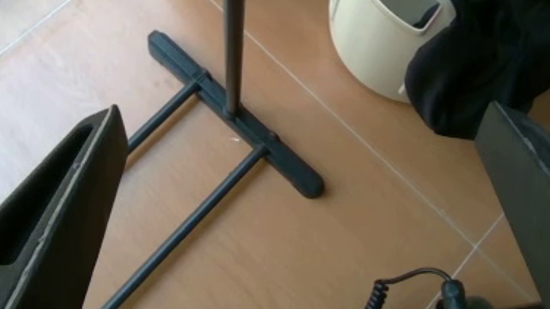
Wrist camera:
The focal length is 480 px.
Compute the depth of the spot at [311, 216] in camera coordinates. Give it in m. 0.844 metres or so.
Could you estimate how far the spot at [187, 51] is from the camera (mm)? Maybe 897 millimetres.
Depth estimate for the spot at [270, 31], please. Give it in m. 0.921 metres or so.
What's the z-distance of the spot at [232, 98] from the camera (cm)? I'd say 75.5 centimetres.
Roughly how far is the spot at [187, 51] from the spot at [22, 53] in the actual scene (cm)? They're about 29.7 centimetres apart.
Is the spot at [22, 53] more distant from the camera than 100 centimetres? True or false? false
